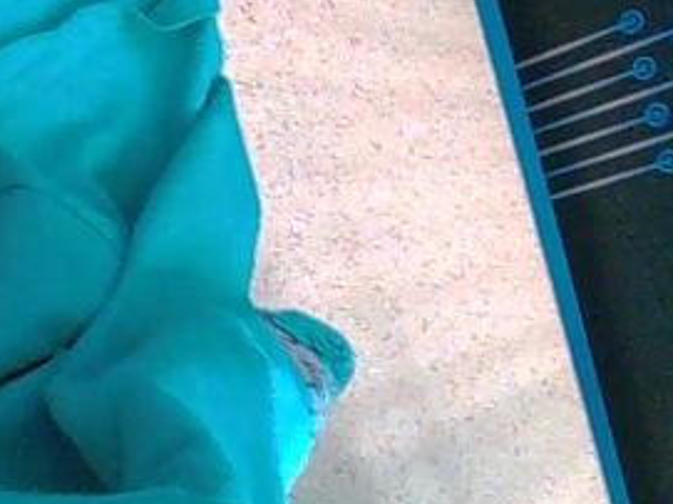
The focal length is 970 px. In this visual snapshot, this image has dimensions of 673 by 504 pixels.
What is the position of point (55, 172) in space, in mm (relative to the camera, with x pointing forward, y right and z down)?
(331, -96, -27)

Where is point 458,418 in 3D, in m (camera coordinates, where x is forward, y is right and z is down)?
(0.558, 0.070, 0.097)

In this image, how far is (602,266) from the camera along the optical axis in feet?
2.519

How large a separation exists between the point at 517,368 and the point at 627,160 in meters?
0.214

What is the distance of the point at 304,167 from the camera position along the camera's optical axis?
0.499 metres

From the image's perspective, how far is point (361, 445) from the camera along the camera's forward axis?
18.72 inches

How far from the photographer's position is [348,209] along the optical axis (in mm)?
522

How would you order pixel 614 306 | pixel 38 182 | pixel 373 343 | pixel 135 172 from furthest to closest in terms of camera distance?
pixel 614 306, pixel 373 343, pixel 135 172, pixel 38 182

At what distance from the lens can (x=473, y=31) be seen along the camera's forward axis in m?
0.726

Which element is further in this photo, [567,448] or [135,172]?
[567,448]

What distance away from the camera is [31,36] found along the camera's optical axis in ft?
1.162

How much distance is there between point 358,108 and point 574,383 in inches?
11.25

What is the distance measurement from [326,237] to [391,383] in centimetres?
8.5

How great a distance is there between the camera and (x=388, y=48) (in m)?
0.608

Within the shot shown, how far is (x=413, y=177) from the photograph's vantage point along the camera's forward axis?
0.592 m

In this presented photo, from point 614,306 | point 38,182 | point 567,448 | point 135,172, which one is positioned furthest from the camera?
point 614,306

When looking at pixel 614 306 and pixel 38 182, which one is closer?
pixel 38 182

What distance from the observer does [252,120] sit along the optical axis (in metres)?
0.470

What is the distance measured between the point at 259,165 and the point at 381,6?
198 mm

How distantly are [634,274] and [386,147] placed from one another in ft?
0.929

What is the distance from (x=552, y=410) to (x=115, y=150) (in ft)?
1.345

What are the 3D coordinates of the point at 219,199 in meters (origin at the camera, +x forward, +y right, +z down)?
(0.374, -0.045, -0.020)

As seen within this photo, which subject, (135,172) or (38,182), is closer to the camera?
(38,182)
